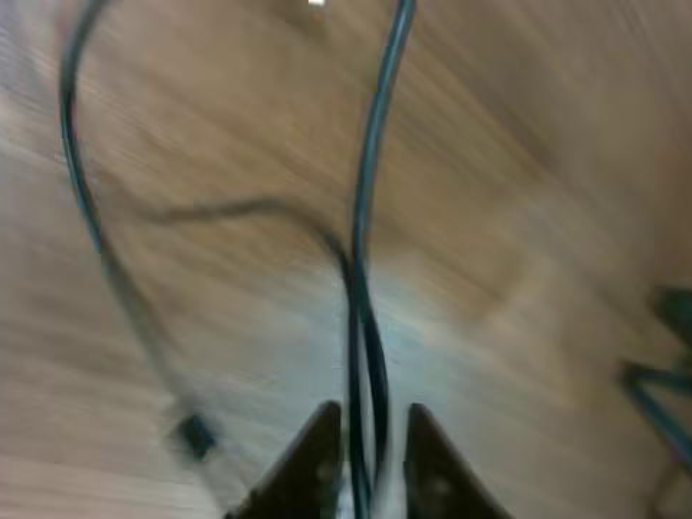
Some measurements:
**Tell me which of the table at (x=609, y=172) and the small plug at (x=191, y=430) sits nearer to the lens.**
the small plug

**Tell me whether the surface at (x=662, y=154) is closer to the camera than the surface at (x=46, y=374).**
no

**What's the depth of the surface at (x=61, y=302) in this frame?**
215 millimetres

**Distance of the surface at (x=100, y=111) from the lens?**
206 millimetres

**I'm checking: the surface at (x=676, y=483) further than 900 millimetres from the camera?**
no

**What is the depth value of the surface at (x=264, y=466)?**
280 millimetres

